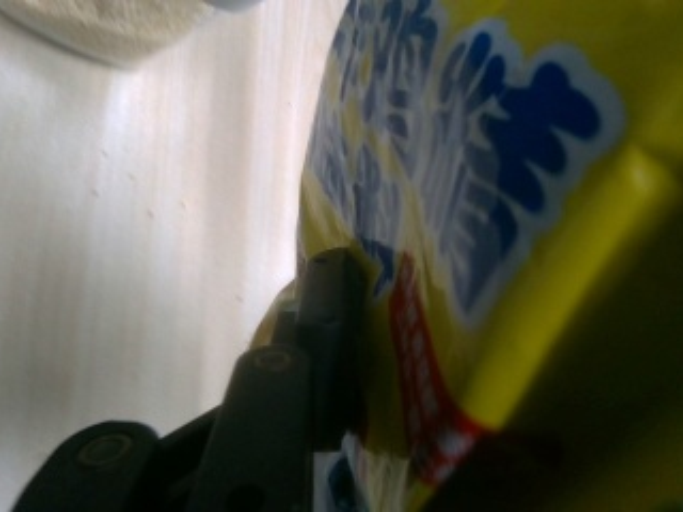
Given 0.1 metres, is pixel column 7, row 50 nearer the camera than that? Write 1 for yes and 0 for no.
0

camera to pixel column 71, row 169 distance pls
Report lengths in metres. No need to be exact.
About 0.17 metres from the camera.

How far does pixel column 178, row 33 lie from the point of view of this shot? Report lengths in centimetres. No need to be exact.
Pixel column 178, row 33 sits about 17 centimetres away.

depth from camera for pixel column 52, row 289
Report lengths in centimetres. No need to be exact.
That's 17 centimetres.

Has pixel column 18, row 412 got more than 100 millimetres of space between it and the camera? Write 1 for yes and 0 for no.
1

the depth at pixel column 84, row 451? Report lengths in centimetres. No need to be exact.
6 centimetres from the camera.

